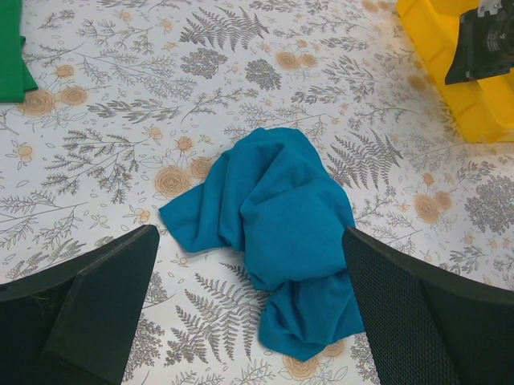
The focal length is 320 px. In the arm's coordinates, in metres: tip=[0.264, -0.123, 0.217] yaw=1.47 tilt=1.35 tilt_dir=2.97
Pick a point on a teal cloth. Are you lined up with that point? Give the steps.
Teal cloth: at (268, 202)
Where the gripper would land if lowered straight down: (190, 297)
Offset right in the image ≈ 0.064 m
Offset up in the image ≈ 0.089 m
Image right, in the arm's axes = (cos(yaw), sin(yaw)) = (cos(1.47), sin(1.47)) = (0.101, 0.995)
Image up, in the arm's axes = (-sin(yaw), cos(yaw)) = (-0.995, 0.101)
Move = offset right × image right + offset up × image up = 0.064 × (0.101, 0.995) + 0.089 × (-0.995, 0.101) = (-0.082, 0.073) m
Target = tip + move = (0.264, -0.123) + (-0.082, 0.073) = (0.182, -0.050) m
Length of the move = √((-0.082)² + 0.073²) = 0.110 m
Lined up (within 0.02 m)? 0.110 ≥ 0.02, so no
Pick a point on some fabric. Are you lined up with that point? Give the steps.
Fabric: at (17, 80)
Where the gripper would land if lowered straight down: (190, 297)
Offset right in the image ≈ -0.215 m
Offset up in the image ≈ 0.219 m
Image right, in the arm's axes = (cos(yaw), sin(yaw)) = (cos(1.47), sin(1.47)) = (0.101, 0.995)
Image up, in the arm's axes = (-sin(yaw), cos(yaw)) = (-0.995, 0.101)
Move = offset right × image right + offset up × image up = -0.215 × (0.101, 0.995) + 0.219 × (-0.995, 0.101) = (-0.240, -0.192) m
Target = tip + move = (0.264, -0.123) + (-0.240, -0.192) = (0.024, -0.315) m
Length of the move = √((-0.240)² + (-0.192)²) = 0.307 m
Lined up (within 0.02 m)? 0.307 ≥ 0.02, so no
